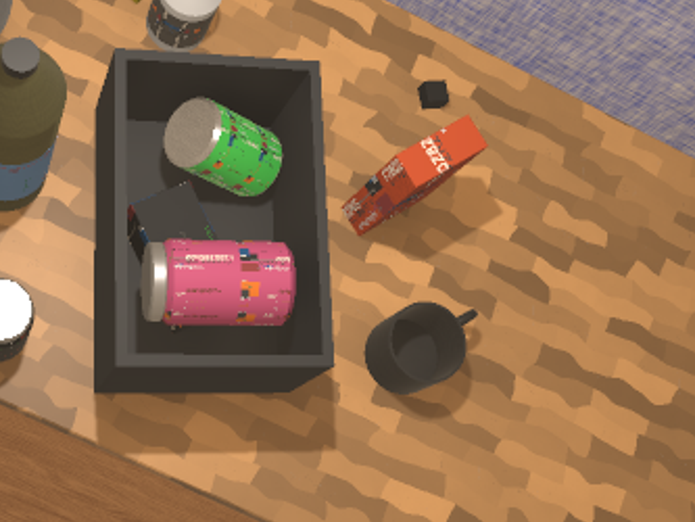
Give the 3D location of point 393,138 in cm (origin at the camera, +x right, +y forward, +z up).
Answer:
(5.2, 146.4, 13.7)

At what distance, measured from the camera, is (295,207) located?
1.31 meters

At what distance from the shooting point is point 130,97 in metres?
1.31

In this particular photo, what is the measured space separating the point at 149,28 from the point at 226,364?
0.42 meters

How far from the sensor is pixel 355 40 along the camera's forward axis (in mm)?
1480

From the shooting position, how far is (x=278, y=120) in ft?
4.54

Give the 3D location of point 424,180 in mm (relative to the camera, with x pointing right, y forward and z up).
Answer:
(74, 1256, 77)

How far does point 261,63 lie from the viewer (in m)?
1.25

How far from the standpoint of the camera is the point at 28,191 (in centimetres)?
127.2

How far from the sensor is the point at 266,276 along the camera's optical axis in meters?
1.22

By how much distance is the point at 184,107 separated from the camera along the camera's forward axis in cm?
130.2

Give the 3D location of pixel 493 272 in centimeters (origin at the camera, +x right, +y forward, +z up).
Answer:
(16.2, 146.1, -1.3)

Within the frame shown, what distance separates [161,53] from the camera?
1225 millimetres

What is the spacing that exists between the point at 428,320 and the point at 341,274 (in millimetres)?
106
